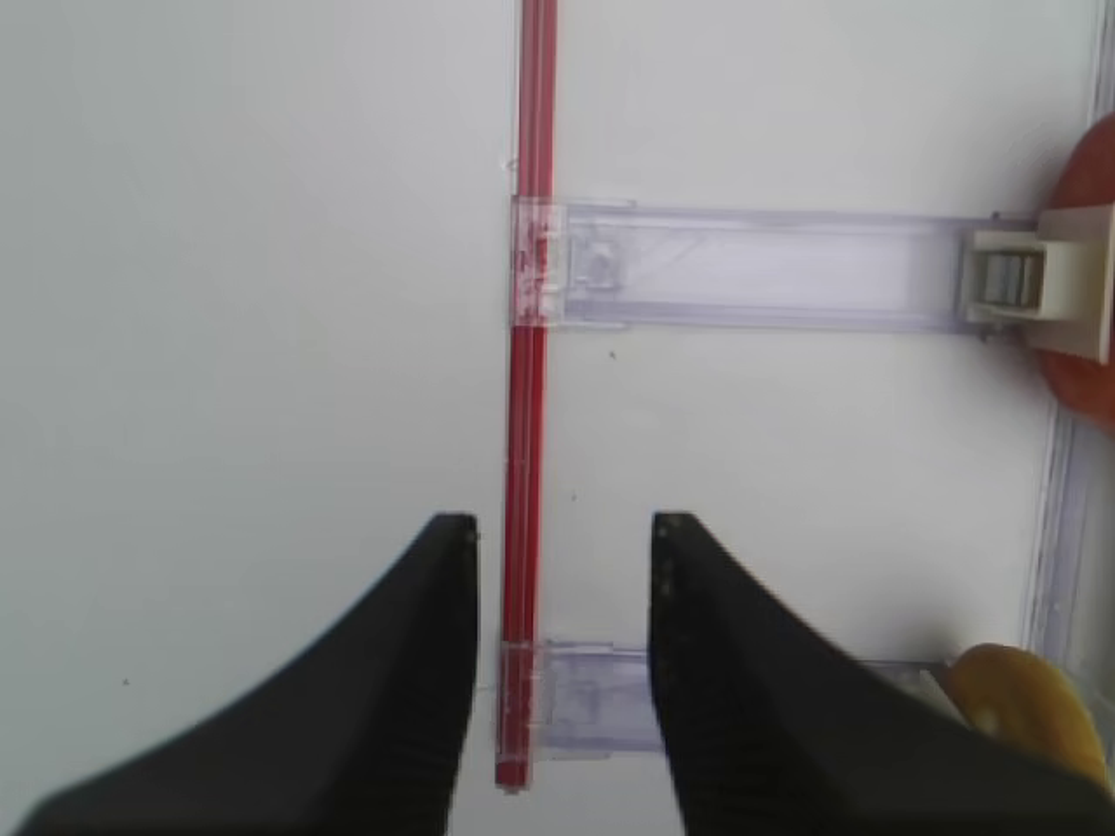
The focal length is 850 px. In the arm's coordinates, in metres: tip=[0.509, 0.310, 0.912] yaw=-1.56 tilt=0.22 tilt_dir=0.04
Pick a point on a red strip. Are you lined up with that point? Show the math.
Red strip: pixel (527, 349)
Spot straight below the gripper: (561, 397)
Offset right in the image ≈ -0.011 m
Offset up in the image ≈ 0.015 m
Image right, in the arm's axes = (cos(yaw), sin(yaw)) = (cos(-1.56), sin(-1.56)) = (0.011, -1.000)
Image up, in the arm's axes = (-sin(yaw), cos(yaw)) = (1.000, 0.011)
Move = offset right × image right + offset up × image up = -0.011 × (0.011, -1.000) + 0.015 × (1.000, 0.011) = (0.015, 0.011) m
Goal = tip + move = (0.509, 0.310) + (0.015, 0.011) = (0.524, 0.321) m
Length of the move = √(0.015² + 0.011²) = 0.019 m
Lined up (within 0.02 m)? 0.019 < 0.02, so yes
